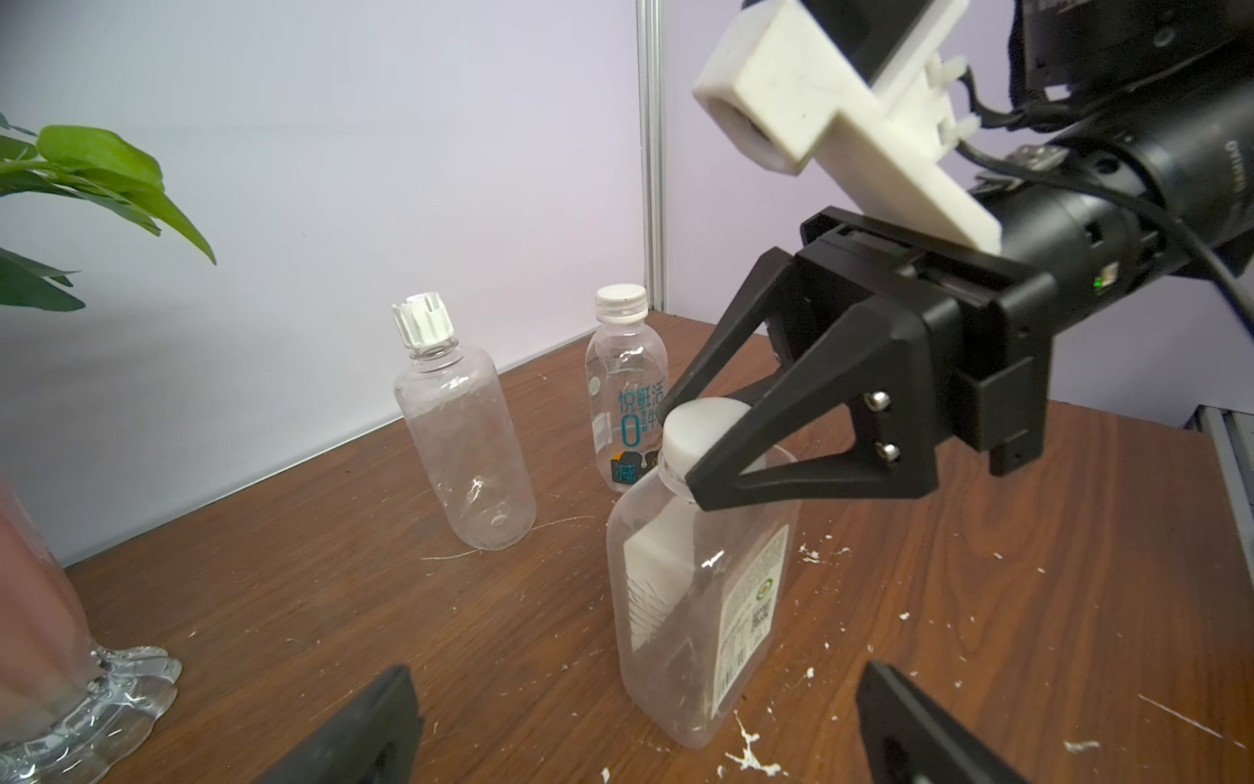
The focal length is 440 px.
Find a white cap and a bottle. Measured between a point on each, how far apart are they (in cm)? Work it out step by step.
White cap: at (424, 325), depth ≈ 28.6 cm
Bottle: at (450, 396), depth ≈ 29.8 cm
Gap in the image plane ≈ 4.4 cm
Depth gap = 29.8 - 28.6 = 1.2 cm
Straight-line distance = √(gap in the image plane² + depth gap²) = √(4.4² + 1.2²) = 4.6 cm
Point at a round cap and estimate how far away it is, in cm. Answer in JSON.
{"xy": [699, 420], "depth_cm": 16.9}
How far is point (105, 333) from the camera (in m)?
0.378
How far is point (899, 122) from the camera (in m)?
0.109
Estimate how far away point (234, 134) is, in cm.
39.0
